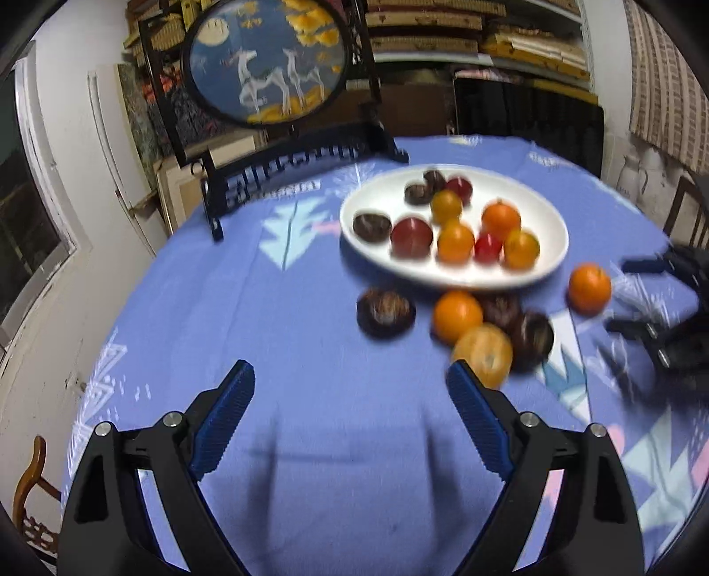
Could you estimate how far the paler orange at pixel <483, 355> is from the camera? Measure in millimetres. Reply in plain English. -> Looking through the camera, the paler orange at pixel <483, 355> is about 143 millimetres away.
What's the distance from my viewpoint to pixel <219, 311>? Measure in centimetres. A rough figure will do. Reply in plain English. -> The distance between the lens and pixel <219, 311> is 25 centimetres.
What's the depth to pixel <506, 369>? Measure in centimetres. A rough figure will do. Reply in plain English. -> The camera is separated from pixel <506, 369> by 14 centimetres.
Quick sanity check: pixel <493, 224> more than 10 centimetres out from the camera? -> yes
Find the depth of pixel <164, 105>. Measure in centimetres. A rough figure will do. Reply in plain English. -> From where the picture was taken, pixel <164, 105> is about 26 centimetres away.
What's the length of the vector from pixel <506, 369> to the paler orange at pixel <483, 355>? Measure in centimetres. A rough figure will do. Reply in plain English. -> The Euclidean distance from pixel <506, 369> to the paler orange at pixel <483, 355> measures 2 centimetres.
